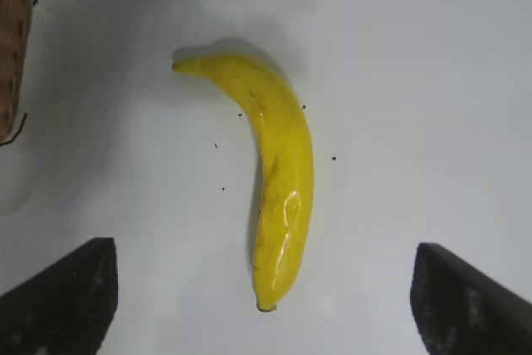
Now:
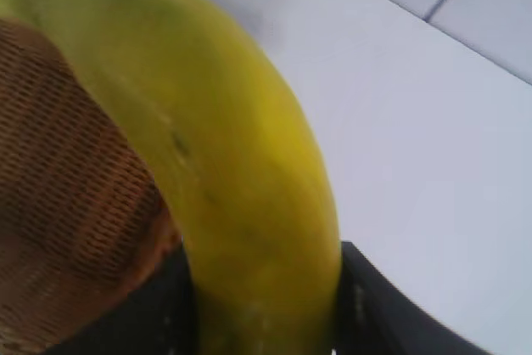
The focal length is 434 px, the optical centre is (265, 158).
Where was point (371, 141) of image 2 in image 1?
out of view
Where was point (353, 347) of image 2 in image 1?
on the gripper
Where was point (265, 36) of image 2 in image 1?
out of view
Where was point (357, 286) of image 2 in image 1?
on the gripper
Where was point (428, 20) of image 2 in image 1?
out of view
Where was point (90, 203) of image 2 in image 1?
out of view
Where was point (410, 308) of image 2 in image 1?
on the gripper
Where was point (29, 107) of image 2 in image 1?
out of view
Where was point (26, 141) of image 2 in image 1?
out of view
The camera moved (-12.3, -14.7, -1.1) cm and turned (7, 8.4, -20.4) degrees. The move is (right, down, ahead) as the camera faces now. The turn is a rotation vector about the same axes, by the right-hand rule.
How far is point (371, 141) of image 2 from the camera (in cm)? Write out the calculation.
In image 1: out of view, so can't triangulate
Depth by eye ≈ 34.2 cm
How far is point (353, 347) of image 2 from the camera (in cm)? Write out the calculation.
In image 1: it moves with the camera, so can't triangulate
Depth by eye ≈ 9.6 cm
